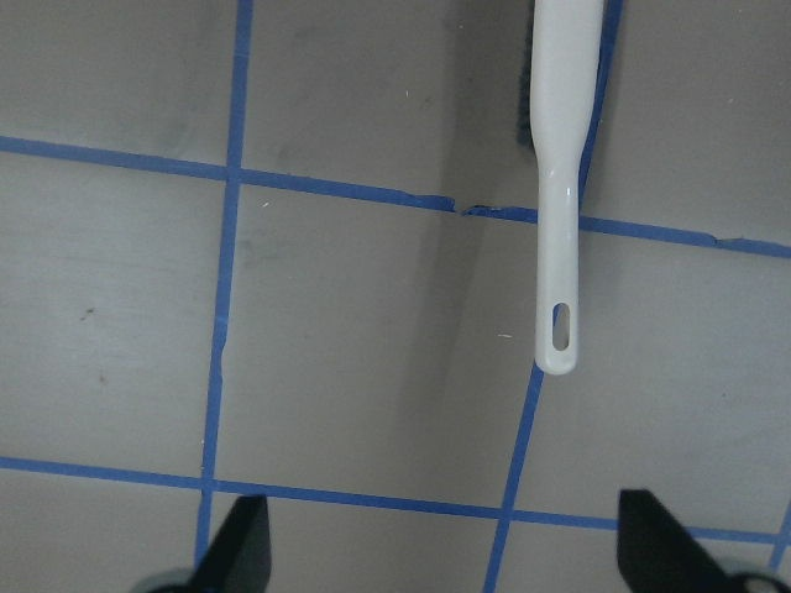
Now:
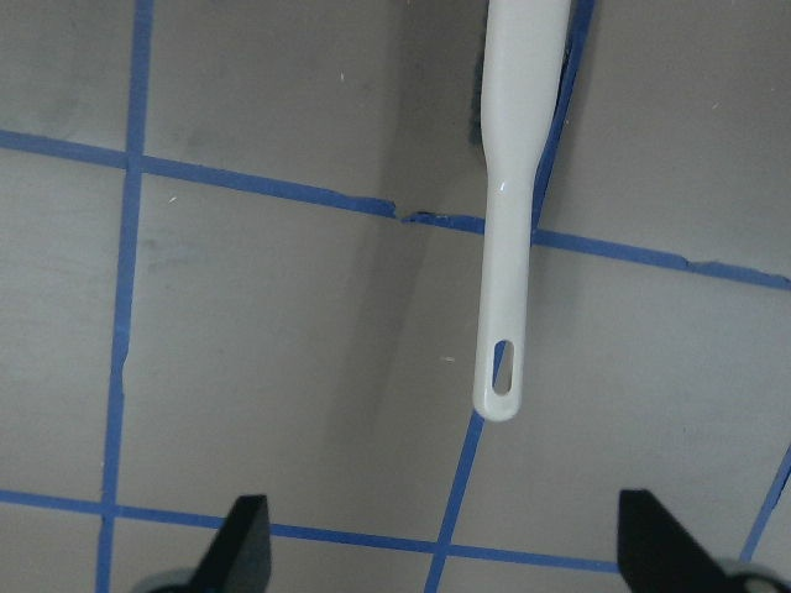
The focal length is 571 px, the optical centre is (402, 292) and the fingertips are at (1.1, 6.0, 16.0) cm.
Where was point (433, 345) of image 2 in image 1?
[491, 323]
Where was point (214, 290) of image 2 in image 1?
[300, 283]
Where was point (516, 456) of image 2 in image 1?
[569, 424]
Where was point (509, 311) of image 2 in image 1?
[563, 279]
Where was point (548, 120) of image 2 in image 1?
[588, 116]
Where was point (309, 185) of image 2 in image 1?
[380, 187]
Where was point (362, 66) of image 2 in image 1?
[423, 83]
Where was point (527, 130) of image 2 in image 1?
[571, 125]
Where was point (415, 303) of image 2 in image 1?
[475, 286]
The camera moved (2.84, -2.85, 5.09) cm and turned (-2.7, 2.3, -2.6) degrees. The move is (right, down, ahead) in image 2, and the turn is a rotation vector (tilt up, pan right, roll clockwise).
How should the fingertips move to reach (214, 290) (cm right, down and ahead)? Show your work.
Match in image 1: (300, 283)
Lens distortion: small
With the camera's turn undone = (300, 283) rotated by (2.7, -2.3, 2.6) degrees = (277, 251)
Disparity in x = 277 − 214 = 63 px
Pixels from centre = 277 − 402 = -125 px
Depth = (focal length × move right − pixels from centre × move ahead) / disparity = (571 × 2.84 − (-125) × 5.09) / 63 = (1621.64 − (-636.25)) / 63 = 2257.89 / 63 = 35.8 cm
Right of the camera = (x − centre x) × depth / focal length = (214 − 402) × 35.8 / 571 = -11.8 cm
Down from the camera = (y − centre y) × depth / focal length = (290 − 292) × 35.8 / 571 = -0.1 cm
Offset = (right, down, depth) − fingertips = (-11.8, -0.1, 35.8) − (1.1, 6.0, 16.0) = (-12.9, -6.1, 19.8) cm
Between the fingers? no
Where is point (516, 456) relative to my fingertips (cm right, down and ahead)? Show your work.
Match in image 1: (569, 424)
Lens distortion: small
With the camera's turn undone = (569, 424) rotated by (2.7, -2.3, 2.6) degrees = (537, 401)
Disparity in y = 401 − 456 = -55 px
Pixels from centre = 401 − 292 = 109 px
Depth = (focal length × move down − pixels from centre × move ahead) / disparity = (571 × (-2.85) − 109 × 5.09) / (-55) = (-1627.35 − 554.81) / (-55) = -2182.16 / (-55) = 39.7 cm
Right of the camera = (x − centre x) × depth / focal length = (516 − 402) × 39.7 / 571 = 7.9 cm
Down from the camera = (y − centre y) × depth / focal length = (456 − 292) × 39.7 / 571 = 11.4 cm
Offset = (right, down, depth) − fingertips = (7.9, 11.4, 39.7) − (1.1, 6.0, 16.0) = (6.8, 5.4, 23.7) cm
Between the fingers? no
